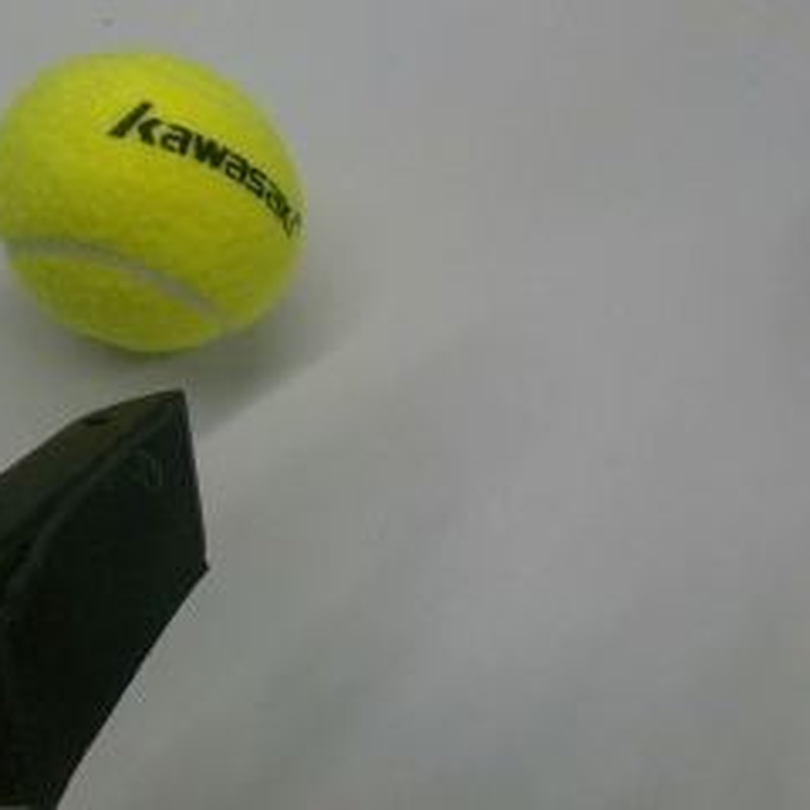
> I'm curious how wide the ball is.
roughly 2.5 inches
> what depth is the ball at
roughly 5.6 inches
